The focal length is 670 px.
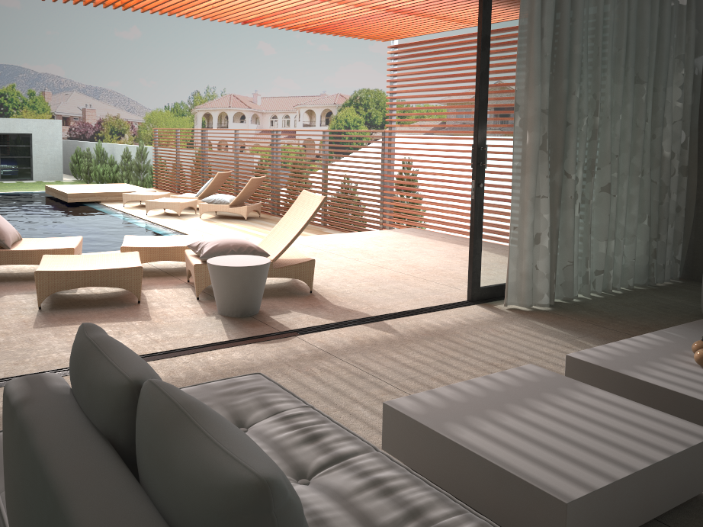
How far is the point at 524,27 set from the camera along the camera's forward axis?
4.97 m

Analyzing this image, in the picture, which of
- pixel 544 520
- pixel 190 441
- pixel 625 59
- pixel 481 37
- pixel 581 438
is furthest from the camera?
pixel 625 59

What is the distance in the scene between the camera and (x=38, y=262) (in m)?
5.96

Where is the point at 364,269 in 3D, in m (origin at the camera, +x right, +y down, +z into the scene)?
(0.13, 0.06, 6.85)

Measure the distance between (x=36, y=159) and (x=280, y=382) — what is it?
30.2m

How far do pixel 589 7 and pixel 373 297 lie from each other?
296 centimetres

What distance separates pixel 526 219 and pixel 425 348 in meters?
1.52

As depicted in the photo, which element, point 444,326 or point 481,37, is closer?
point 444,326

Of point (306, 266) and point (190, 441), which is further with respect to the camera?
point (306, 266)

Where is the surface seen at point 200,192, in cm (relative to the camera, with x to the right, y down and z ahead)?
(-320, -150, 1417)

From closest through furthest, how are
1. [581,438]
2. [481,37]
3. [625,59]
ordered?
[581,438]
[481,37]
[625,59]

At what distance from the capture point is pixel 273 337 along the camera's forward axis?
4.46m

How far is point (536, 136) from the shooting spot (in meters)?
5.07

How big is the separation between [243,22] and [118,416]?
8165 mm

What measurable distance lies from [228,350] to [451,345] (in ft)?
4.60

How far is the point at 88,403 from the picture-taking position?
139cm

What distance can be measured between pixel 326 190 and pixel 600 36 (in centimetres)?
714

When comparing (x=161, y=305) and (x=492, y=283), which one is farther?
(x=492, y=283)

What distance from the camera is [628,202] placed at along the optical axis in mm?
5945

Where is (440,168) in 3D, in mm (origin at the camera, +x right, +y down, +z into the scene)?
(1249, -1339, 9393)

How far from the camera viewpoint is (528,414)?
8.91 ft

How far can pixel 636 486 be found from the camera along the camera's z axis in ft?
7.51

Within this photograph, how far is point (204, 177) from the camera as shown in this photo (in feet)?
53.7
